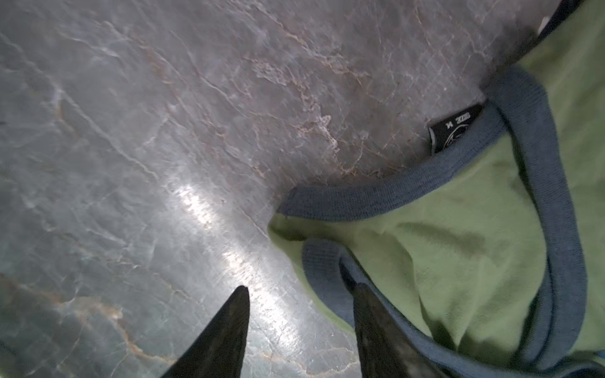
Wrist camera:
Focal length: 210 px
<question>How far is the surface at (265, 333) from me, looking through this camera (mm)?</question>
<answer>140 mm</answer>
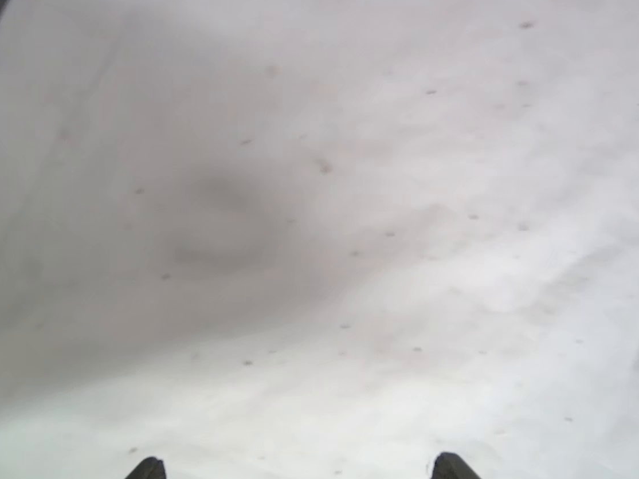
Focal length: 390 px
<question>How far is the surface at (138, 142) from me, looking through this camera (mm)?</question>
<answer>130 mm</answer>
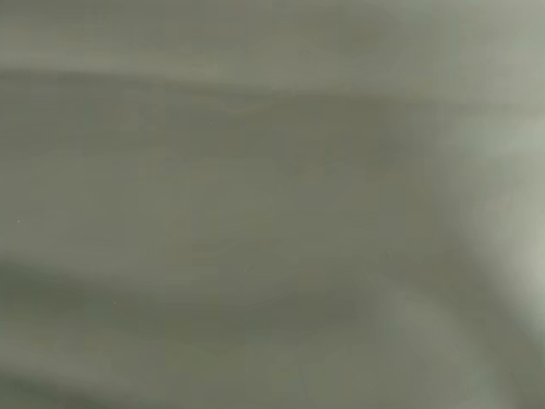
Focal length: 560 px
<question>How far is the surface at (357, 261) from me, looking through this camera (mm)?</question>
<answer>103 mm</answer>
